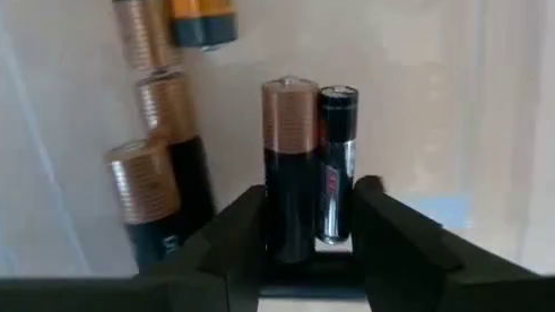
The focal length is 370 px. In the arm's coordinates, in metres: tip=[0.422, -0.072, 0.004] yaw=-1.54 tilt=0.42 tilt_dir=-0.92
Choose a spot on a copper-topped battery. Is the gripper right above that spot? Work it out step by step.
Copper-topped battery: pixel (288, 154)
Where the gripper would land: (308, 204)
Gap right in the picture ≈ -0.013 m
Gap up in the picture ≈ 0.018 m
Picture right, in the arm's axes = (cos(yaw), sin(yaw)) = (cos(-1.54), sin(-1.54)) = (0.031, -1.000)
Picture up, in the arm's axes = (-sin(yaw), cos(yaw)) = (1.000, 0.031)
Move = gap right · picture right + gap up · picture up = -0.013 · (0.031, -1.000) + 0.018 · (1.000, 0.031) = (0.018, 0.014) m
Goal = tip + move = (0.422, -0.072) + (0.018, 0.014) = (0.440, -0.058) m
Distance to move = √(0.018² + 0.014²) = 0.023 m
Lined up (within 0.02 m)? 0.023 ≥ 0.02, so no
